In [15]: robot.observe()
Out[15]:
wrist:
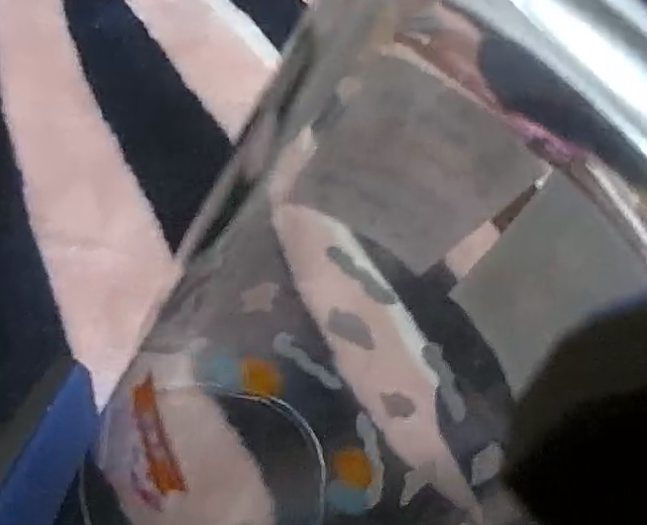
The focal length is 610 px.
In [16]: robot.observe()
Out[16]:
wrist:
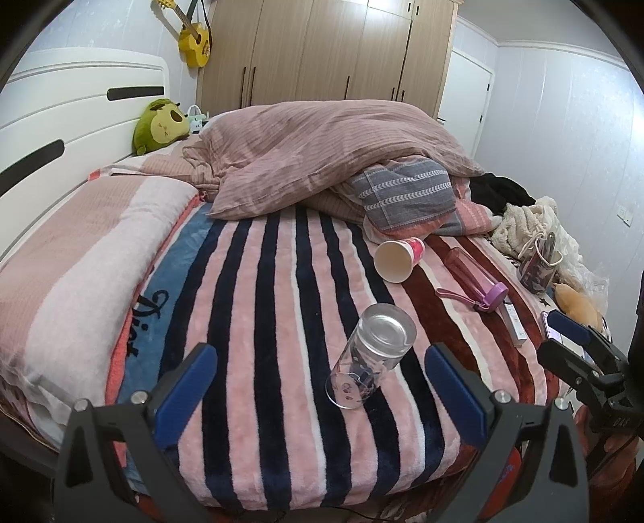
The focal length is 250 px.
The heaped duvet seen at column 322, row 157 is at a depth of 585 millimetres.
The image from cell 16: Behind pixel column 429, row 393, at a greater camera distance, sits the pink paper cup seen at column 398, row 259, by 155 millimetres.
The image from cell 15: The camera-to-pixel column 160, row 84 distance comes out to 187 millimetres.
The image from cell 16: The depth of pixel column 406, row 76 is 1577 millimetres.
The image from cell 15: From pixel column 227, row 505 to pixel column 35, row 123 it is 129 millimetres.
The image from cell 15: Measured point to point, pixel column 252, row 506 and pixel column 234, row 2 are 212 millimetres apart.
